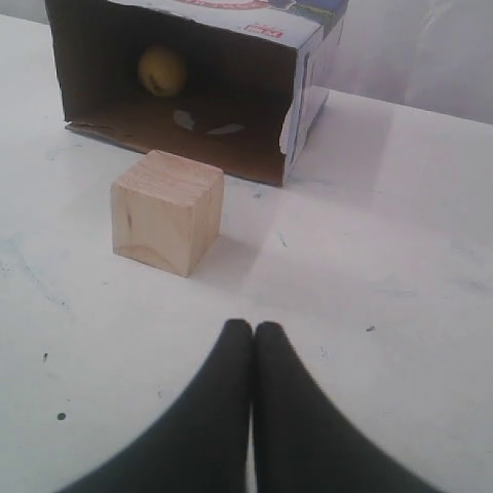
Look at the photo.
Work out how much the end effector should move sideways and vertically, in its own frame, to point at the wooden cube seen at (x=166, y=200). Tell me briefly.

Move the gripper 5.3 centimeters left and 2.8 centimeters down.

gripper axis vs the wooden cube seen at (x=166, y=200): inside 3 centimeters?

No.

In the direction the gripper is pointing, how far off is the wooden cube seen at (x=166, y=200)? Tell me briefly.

21.3 centimeters from the fingertips.

